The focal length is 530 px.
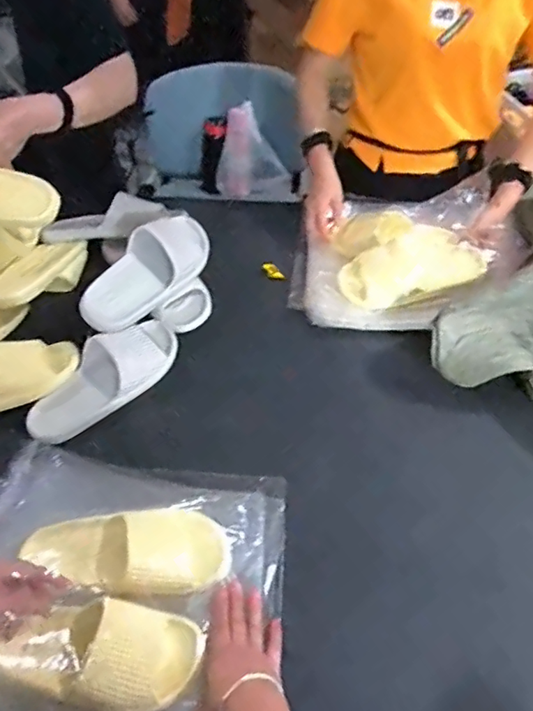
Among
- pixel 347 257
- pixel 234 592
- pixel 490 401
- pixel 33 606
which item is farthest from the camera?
pixel 347 257

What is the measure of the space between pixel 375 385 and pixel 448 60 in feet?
1.809

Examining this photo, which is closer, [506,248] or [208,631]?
[208,631]

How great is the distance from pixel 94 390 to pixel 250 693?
1.573 ft

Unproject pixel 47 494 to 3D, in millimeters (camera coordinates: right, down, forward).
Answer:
(-306, 193, 734)

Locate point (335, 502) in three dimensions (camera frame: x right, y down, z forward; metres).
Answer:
(0.118, 0.252, 0.903)

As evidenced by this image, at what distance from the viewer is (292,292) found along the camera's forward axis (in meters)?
0.969

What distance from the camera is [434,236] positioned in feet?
2.935

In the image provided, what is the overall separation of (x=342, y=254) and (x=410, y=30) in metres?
0.369

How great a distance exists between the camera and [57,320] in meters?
1.003

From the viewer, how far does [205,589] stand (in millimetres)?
659

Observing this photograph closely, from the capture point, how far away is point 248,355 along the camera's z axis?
35.39 inches

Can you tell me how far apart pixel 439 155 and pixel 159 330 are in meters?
0.623

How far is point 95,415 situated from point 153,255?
0.920 feet

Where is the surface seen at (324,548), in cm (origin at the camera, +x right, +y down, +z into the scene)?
(10.0, 33.0, 89.9)

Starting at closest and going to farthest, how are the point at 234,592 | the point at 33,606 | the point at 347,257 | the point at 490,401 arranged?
the point at 33,606
the point at 234,592
the point at 490,401
the point at 347,257

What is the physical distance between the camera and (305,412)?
0.892 metres

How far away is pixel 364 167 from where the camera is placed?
39.60 inches

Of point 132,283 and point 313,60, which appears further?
point 313,60

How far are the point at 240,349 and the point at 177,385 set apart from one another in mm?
125

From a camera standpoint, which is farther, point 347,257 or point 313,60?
point 313,60

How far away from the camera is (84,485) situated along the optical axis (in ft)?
2.440

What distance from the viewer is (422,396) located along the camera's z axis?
0.879 m
